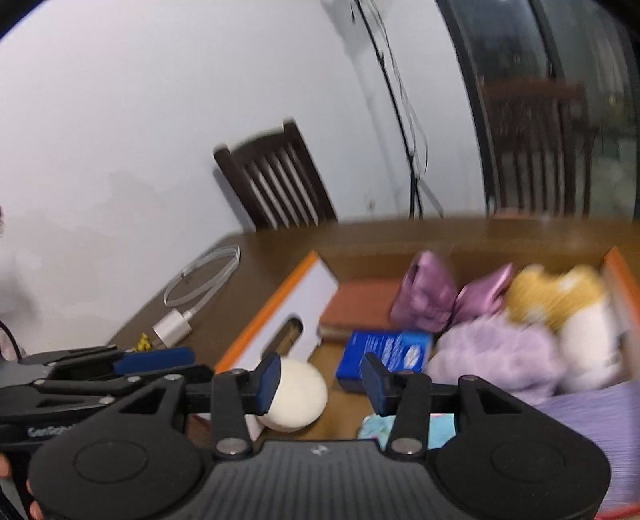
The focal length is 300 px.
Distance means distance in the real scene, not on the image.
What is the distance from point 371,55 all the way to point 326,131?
0.677 meters

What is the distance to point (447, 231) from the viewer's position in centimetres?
42.0

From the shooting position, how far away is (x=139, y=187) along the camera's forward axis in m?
0.563

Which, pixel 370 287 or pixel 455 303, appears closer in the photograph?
pixel 455 303

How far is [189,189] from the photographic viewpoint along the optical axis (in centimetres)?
68.0

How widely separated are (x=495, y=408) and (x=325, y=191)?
3.434 ft

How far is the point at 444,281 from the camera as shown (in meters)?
0.228

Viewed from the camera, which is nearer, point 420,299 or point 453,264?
point 420,299

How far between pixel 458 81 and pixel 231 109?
1.245 m

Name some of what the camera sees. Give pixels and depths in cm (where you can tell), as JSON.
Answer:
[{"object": "packet", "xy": [384, 352]}, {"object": "lilac cloth", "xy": [496, 360], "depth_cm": 17.3}, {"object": "foam round", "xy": [296, 394], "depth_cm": 21.7}]

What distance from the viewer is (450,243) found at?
388 mm

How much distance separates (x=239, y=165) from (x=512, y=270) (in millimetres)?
703

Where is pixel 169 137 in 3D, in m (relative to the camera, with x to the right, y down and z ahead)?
(-0.383, -0.381, 0.608)

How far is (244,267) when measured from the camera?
0.561m

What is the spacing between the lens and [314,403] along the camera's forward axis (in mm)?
220

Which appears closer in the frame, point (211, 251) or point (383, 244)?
point (383, 244)

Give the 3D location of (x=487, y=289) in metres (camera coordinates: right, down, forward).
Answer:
(0.137, 0.001, 0.217)

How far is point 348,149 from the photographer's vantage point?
1339 millimetres
